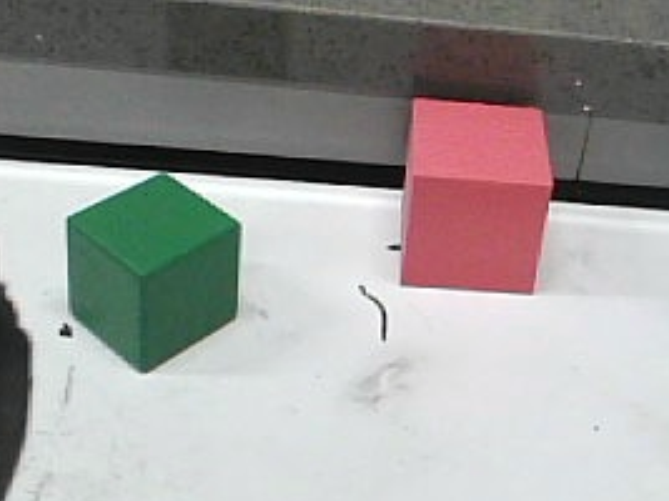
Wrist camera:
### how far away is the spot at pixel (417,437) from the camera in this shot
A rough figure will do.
48 centimeters

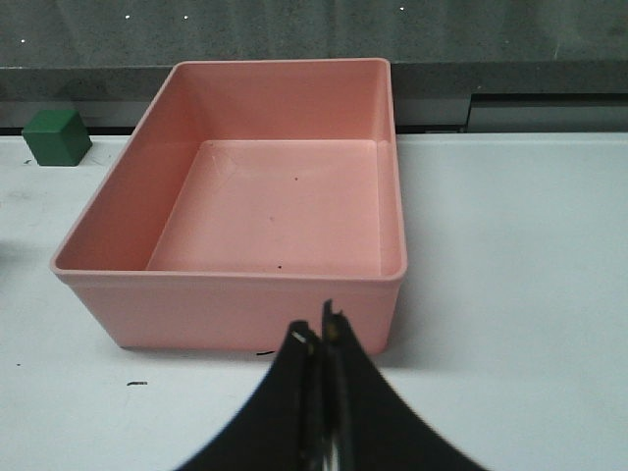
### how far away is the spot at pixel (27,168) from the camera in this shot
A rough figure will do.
58 centimeters

